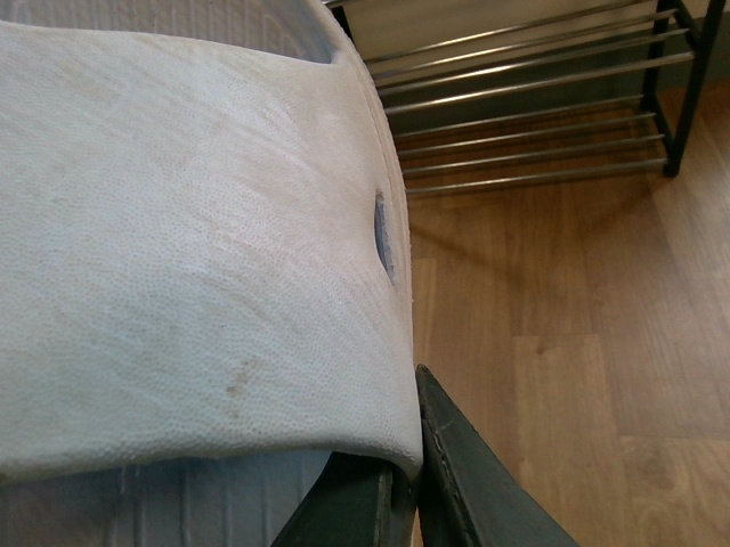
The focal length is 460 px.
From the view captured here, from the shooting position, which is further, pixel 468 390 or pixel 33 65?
pixel 468 390

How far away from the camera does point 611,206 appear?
2.049 ft

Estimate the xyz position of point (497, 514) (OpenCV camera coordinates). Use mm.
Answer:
(18, 32, 60)

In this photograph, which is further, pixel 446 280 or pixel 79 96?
pixel 446 280

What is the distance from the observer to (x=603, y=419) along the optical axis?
47.9 cm

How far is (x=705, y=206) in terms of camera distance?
0.580m

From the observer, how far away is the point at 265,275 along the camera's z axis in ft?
0.205

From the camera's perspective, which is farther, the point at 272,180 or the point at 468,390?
the point at 468,390

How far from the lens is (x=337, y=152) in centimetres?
8.4

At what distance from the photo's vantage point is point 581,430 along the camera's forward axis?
48.1 centimetres

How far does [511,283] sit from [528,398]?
0.159 m

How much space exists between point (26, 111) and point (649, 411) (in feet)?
1.827

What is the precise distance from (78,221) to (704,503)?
540 mm

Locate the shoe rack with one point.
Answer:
(536,103)

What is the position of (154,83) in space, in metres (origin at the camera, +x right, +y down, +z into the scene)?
(-0.033, -0.030, 0.070)

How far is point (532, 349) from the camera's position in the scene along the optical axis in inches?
21.53

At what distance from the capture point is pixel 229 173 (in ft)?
0.222

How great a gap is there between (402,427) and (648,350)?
53.8 cm
